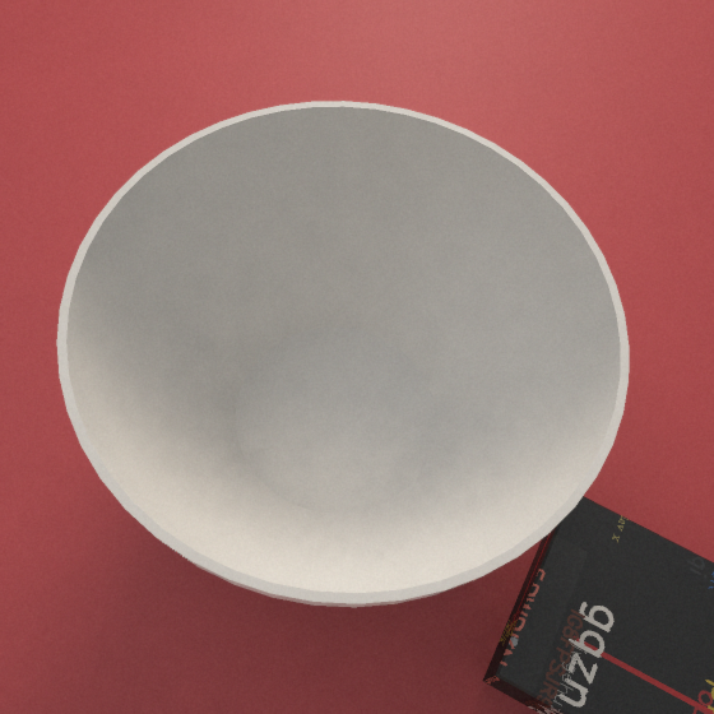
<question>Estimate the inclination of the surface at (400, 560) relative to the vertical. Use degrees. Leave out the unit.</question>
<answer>33</answer>
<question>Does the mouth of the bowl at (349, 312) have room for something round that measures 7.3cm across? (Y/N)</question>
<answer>Y</answer>
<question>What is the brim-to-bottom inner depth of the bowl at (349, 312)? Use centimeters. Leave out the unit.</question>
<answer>7.5</answer>
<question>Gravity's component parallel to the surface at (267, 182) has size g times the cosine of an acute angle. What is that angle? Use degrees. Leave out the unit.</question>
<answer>22</answer>
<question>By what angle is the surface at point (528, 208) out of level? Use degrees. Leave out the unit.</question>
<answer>79</answer>
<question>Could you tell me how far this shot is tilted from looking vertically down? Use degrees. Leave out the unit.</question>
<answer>27</answer>
